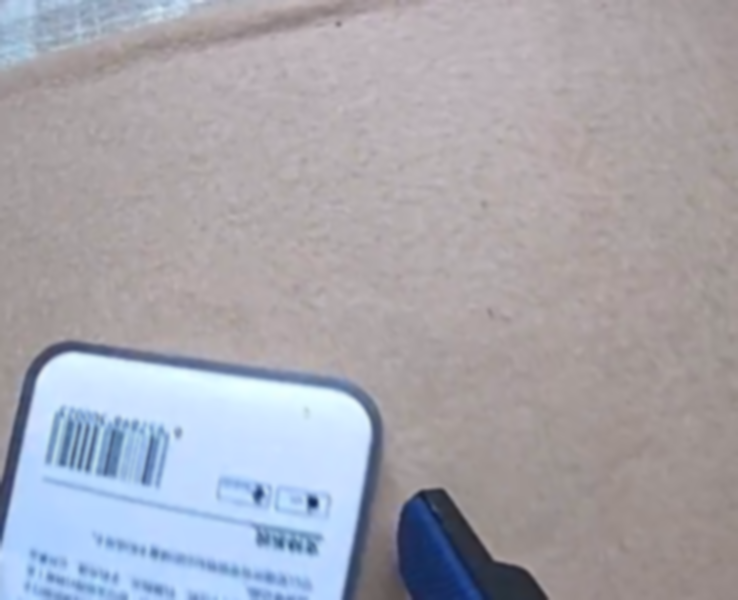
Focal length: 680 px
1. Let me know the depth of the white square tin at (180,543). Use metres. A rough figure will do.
0.11 meters
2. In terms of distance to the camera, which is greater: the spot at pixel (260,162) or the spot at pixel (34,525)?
the spot at pixel (260,162)
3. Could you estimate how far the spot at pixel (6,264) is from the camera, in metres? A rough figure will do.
0.15 meters
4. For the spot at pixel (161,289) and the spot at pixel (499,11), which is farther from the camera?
the spot at pixel (499,11)
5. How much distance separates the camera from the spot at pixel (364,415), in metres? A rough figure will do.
0.12 meters
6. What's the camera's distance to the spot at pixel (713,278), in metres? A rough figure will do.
0.15 meters
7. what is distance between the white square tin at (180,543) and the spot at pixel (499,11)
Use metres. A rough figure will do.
0.15 meters
